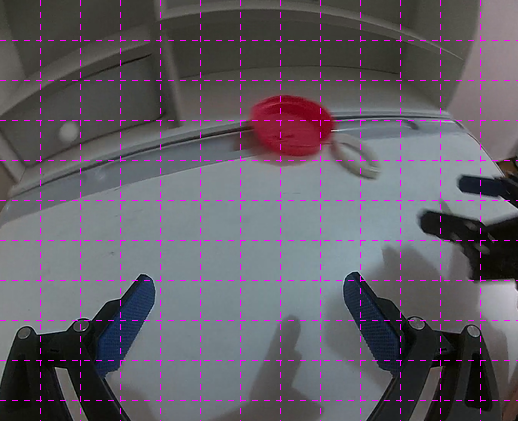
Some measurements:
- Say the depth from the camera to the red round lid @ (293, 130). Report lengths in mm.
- The camera is 233 millimeters from the red round lid @ (293, 130).
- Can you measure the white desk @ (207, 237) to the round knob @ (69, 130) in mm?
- Around 217 millimeters.
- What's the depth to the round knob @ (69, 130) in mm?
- 196 millimeters.
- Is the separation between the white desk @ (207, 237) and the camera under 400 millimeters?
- yes
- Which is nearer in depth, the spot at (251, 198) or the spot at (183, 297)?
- The spot at (183, 297) is closer.
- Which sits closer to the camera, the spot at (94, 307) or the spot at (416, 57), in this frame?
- The closer one is the spot at (94, 307).
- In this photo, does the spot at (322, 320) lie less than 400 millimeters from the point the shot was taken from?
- yes
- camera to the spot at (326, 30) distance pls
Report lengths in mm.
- The depth is 313 millimeters.
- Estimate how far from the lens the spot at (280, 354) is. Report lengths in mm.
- Close to 132 millimeters.
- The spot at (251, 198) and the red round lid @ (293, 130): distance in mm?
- roughly 92 millimeters
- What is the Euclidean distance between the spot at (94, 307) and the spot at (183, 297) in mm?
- They're about 77 millimeters apart.
